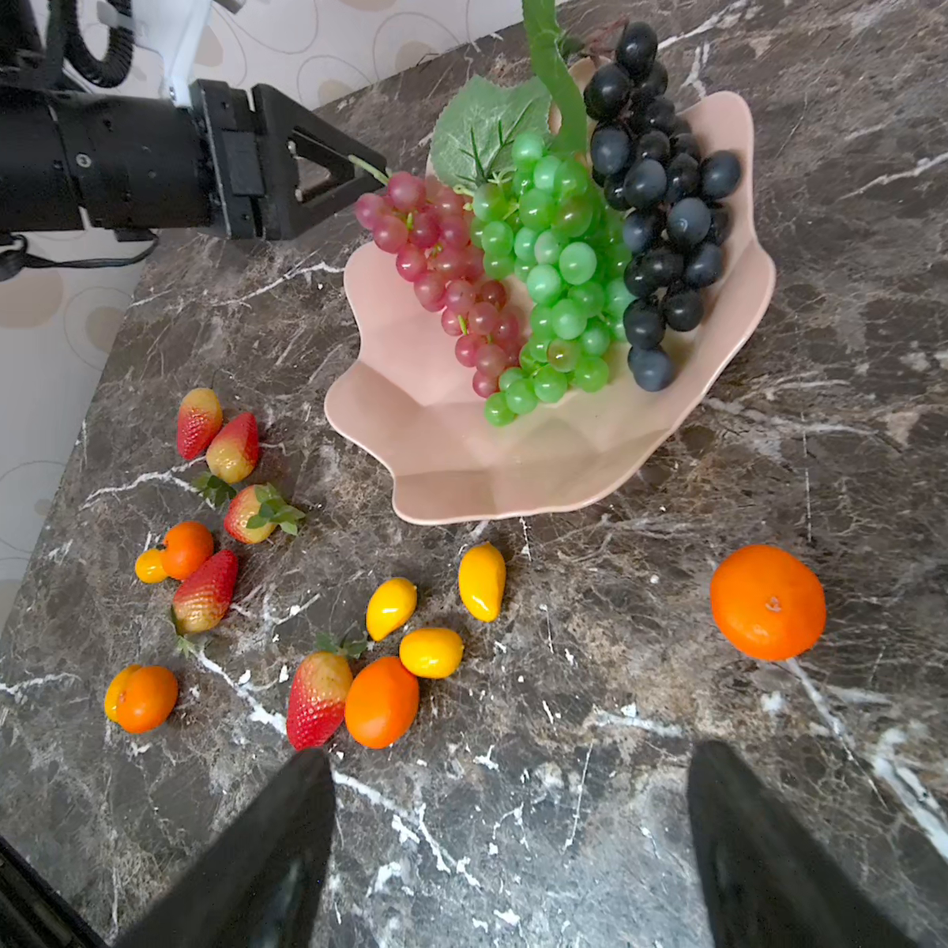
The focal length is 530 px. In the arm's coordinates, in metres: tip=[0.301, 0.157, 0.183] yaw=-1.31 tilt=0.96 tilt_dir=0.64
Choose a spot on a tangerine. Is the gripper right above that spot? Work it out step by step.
Tangerine: at (768, 590)
Spot straight below the gripper: (692, 729)
Error right in the picture ≈ 0.042 m
Error up in the picture ≈ 0.048 m
Picture right, in the arm's axes = (cos(yaw), sin(yaw)) = (cos(-1.31), sin(-1.31)) = (0.258, -0.966)
Picture up, in the arm's axes = (-sin(yaw), cos(yaw)) = (0.966, 0.258)
Move = error right × picture right + error up × picture up = 0.042 × (0.258, -0.966) + 0.048 × (0.966, 0.258) = (0.057, -0.028) m
Target = tip + move = (0.301, 0.157) + (0.057, -0.028) = (0.358, 0.129) m
Distance to move = √(0.057² + (-0.028)²) = 0.064 m
Lined up (within 0.02 m)? 0.064 ≥ 0.02, so no
